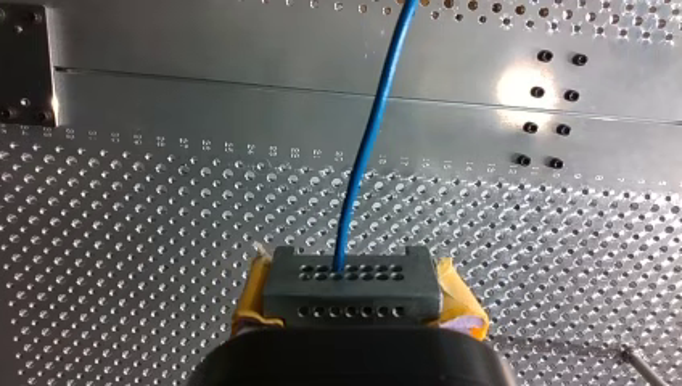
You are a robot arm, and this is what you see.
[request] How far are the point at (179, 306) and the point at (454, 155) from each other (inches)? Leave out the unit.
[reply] 12.0
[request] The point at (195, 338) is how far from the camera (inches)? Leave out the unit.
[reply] 19.5
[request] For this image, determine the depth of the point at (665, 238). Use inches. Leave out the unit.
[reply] 18.3
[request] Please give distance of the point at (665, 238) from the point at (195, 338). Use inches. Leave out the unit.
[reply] 18.5
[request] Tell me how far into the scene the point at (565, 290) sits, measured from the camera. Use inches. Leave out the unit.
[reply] 18.9
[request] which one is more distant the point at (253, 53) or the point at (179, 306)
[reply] point at (179, 306)
